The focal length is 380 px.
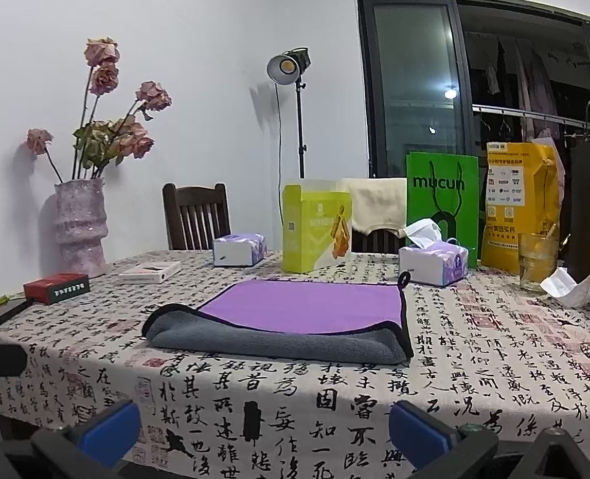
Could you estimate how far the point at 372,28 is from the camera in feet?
7.379

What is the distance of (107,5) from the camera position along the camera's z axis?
0.962 m

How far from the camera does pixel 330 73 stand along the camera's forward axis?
224.2 cm

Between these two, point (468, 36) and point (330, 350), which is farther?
point (468, 36)

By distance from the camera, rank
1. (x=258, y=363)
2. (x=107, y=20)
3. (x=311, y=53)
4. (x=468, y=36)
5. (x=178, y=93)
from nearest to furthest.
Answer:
1. (x=258, y=363)
2. (x=107, y=20)
3. (x=178, y=93)
4. (x=311, y=53)
5. (x=468, y=36)

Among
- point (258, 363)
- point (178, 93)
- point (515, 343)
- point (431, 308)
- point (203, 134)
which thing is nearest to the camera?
point (258, 363)

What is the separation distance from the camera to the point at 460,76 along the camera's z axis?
84.16 inches

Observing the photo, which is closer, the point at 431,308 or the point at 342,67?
the point at 431,308

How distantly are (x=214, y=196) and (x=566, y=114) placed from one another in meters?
3.349

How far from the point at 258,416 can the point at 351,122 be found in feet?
7.187

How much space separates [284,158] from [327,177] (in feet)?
0.907

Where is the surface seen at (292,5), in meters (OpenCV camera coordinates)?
(0.015, -1.589, 2.224)

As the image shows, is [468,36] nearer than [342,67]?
No

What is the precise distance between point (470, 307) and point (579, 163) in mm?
527

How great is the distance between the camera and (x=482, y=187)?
2.793 feet

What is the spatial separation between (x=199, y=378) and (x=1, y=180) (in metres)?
0.716

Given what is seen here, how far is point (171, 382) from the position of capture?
1.088ft

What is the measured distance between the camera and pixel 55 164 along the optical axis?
2.727 feet

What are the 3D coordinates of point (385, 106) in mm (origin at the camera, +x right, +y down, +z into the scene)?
(586, -887, 2351)

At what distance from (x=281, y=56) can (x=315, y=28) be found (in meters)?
0.492

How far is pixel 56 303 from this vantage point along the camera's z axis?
59.6 centimetres

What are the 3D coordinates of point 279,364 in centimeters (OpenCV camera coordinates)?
(-1.5, 12.0, 35.4)

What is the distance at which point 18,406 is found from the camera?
42.1 centimetres
